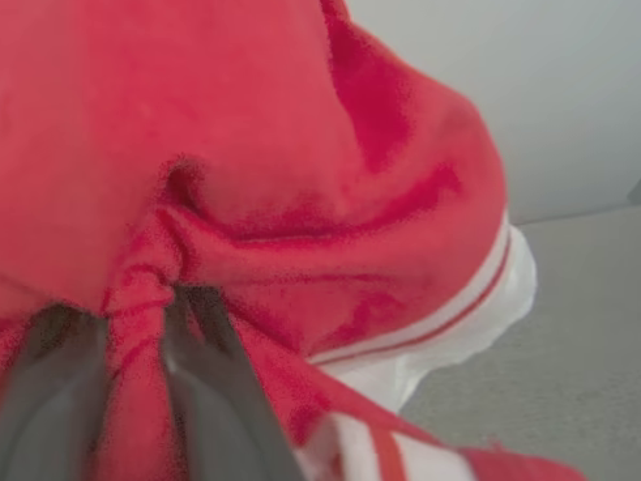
> How far from the camera would you say the surface at 461,16 is?
(A) 115.1 cm
(B) 53.8 cm
B
> How far from the camera would you say the surface at 581,454 is?
(A) 30.9 cm
(B) 19.6 cm
(C) 48.6 cm
(D) 12.5 cm
C
> How far from the camera would you say the surface at 593,46 is?
(A) 61.5 cm
(B) 121.5 cm
(C) 31.1 cm
A
> How far from the camera would you say the surface at 500,90 is?
(A) 63.4 cm
(B) 37.9 cm
A
> How far from the camera would you say the surface at 491,33 is?
(A) 56.6 cm
(B) 40.0 cm
A
> How far from the camera would you say the surface at 511,116 is?
(A) 67.4 cm
(B) 126.8 cm
(C) 19.1 cm
(D) 35.8 cm
A
> How far into the scene is the surface at 563,166, counting from the camera?
(A) 123.8 cm
(B) 77.4 cm
B
> Give me the direct distance from the surface at 461,16 to the surface at 500,90.
(A) 11.6 cm
(B) 5.8 cm
A
